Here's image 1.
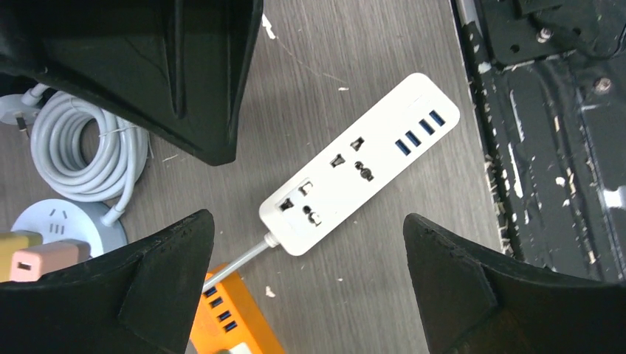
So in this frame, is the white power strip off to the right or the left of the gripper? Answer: right
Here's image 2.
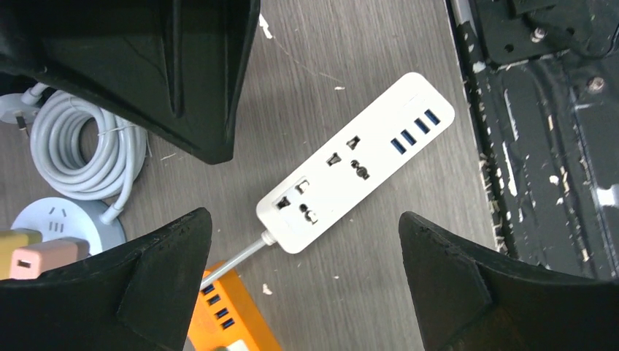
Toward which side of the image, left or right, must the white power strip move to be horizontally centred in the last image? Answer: left
